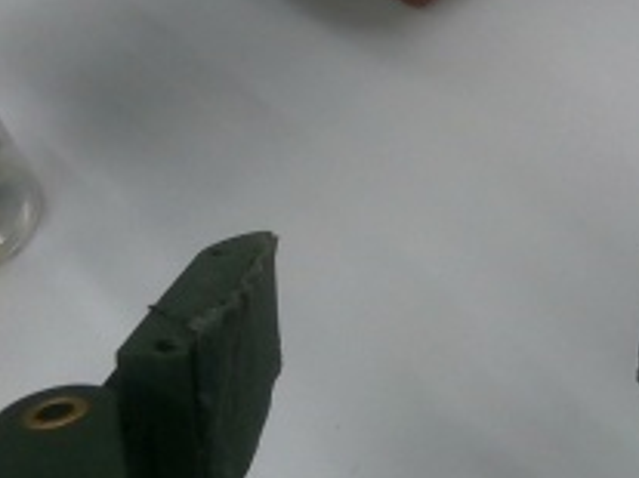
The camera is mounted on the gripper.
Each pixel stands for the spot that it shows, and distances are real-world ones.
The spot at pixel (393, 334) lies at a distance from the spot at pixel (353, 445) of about 0.029 m.
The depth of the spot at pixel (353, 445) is 0.158 m.
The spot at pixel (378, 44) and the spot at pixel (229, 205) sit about 0.076 m from each other.
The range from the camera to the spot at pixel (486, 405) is 0.158 m.
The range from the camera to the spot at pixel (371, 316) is 0.173 m.
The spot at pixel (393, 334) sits 0.170 m from the camera.
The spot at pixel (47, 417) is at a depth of 0.069 m.
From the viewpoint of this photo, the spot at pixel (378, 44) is 0.223 m away.
